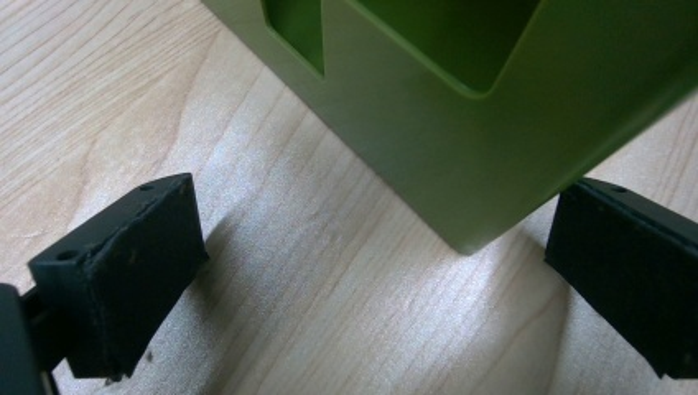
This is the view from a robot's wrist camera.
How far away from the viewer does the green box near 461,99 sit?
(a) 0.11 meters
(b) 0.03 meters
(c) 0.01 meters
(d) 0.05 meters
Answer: d
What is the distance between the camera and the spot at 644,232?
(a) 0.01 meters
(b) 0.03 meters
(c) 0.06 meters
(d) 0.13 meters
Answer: c
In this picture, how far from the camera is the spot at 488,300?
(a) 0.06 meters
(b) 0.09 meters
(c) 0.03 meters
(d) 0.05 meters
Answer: b
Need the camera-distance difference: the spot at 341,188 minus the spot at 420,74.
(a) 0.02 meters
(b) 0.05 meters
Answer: b
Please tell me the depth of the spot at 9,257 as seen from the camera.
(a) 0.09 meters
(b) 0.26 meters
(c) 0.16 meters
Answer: a
